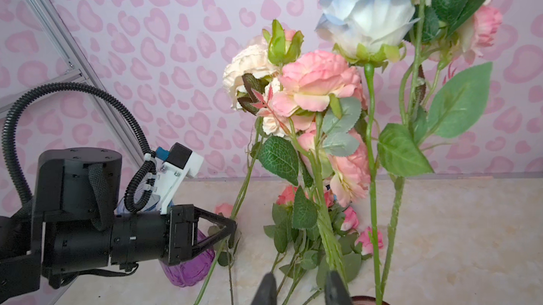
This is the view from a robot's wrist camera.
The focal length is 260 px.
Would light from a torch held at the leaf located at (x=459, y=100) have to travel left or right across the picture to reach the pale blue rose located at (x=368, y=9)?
Left.
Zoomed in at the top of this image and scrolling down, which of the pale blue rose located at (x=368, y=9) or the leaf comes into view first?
The pale blue rose.
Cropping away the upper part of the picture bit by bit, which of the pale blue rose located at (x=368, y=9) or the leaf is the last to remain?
The leaf.
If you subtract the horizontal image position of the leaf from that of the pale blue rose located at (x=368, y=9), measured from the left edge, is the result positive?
No.
